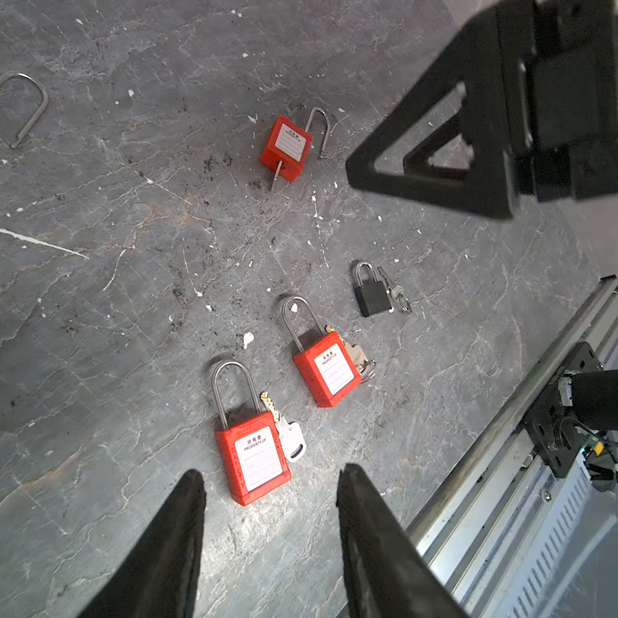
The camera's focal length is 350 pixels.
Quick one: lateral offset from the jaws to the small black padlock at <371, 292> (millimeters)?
right by 99
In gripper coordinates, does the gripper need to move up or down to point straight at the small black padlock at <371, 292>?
down
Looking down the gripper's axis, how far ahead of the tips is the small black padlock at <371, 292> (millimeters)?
235
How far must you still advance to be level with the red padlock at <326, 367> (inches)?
6.3
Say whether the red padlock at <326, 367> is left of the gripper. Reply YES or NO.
NO
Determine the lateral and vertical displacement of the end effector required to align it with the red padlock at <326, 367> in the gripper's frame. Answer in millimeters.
right by 46, down by 85
